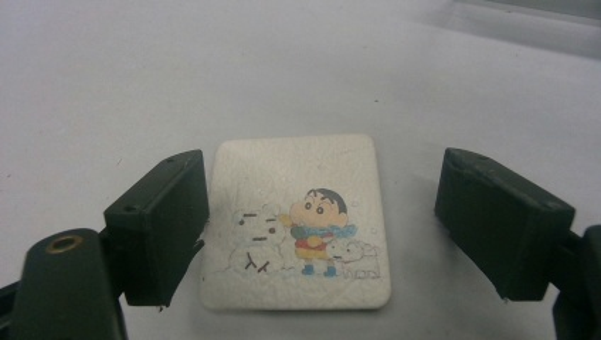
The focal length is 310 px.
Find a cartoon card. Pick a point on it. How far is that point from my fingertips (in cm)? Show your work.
Where the fingertips would meet: at (324, 193), depth ≈ 11.2 cm
Cartoon card: at (295, 252), depth ≈ 9.3 cm
Ahead = object depth - fingertip depth = 9.3 - 11.2 = -1.9 cm
Right of the fingertips ≈ -1.0 cm
Down from the fingertips ≈ 1.7 cm
Total distance = √(ahead² + right² + down²) = √((-1.9)² + (-1.0)² + 1.7²) = 2.7 cm
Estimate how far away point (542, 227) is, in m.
0.061
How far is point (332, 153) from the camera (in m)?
0.107
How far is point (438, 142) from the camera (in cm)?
11.0
